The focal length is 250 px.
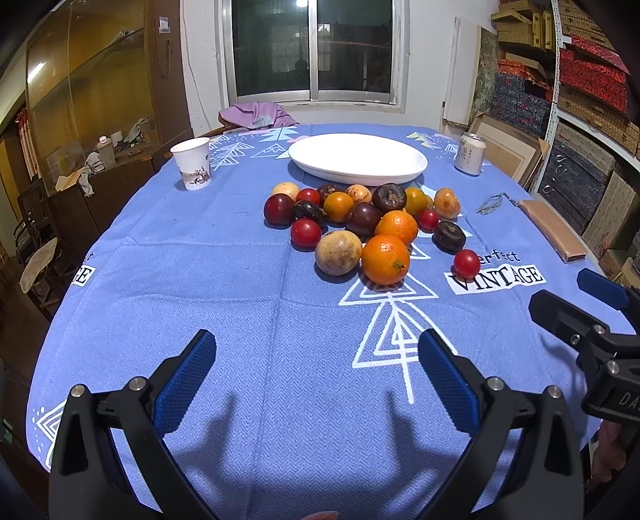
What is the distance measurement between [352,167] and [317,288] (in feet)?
0.93

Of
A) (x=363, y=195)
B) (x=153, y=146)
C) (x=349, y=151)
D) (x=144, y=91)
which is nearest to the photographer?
(x=363, y=195)

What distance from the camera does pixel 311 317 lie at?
200 millimetres

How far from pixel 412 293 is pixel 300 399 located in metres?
0.14

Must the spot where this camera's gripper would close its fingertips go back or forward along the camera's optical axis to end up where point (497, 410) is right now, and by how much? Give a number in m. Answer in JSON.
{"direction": "back", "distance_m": 0.082}

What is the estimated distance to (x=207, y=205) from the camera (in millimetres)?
345

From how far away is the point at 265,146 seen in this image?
1.793ft

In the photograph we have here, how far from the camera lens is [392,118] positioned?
1347mm

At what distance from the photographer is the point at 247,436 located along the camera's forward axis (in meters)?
0.13

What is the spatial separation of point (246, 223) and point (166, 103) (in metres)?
1.22

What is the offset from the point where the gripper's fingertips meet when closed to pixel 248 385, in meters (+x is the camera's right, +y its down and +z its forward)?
(-0.049, 0.053, 0.026)

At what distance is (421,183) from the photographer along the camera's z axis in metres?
0.40

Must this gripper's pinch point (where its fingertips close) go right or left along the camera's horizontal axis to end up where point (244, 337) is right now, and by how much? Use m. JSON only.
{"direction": "left", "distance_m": 0.057}

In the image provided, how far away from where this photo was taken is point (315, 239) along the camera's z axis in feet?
0.85

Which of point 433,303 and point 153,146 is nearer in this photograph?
point 433,303

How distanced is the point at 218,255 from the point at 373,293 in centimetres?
17.0

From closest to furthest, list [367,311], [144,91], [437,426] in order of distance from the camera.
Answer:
[437,426] → [367,311] → [144,91]

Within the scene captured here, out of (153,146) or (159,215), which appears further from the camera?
(153,146)

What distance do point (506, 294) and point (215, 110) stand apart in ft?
5.42

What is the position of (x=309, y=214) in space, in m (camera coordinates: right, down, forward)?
(-0.008, -0.054, 0.266)

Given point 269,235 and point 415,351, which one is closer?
point 415,351

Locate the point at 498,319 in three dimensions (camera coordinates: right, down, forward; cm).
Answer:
(17.6, 5.3, 18.6)

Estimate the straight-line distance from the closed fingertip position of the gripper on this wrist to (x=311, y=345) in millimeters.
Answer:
58

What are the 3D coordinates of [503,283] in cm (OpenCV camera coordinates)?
(21.1, 2.1, 21.7)

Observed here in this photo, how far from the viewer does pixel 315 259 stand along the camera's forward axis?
0.767 feet

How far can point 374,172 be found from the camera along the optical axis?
1.329 feet

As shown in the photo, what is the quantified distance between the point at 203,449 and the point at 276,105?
1322 mm
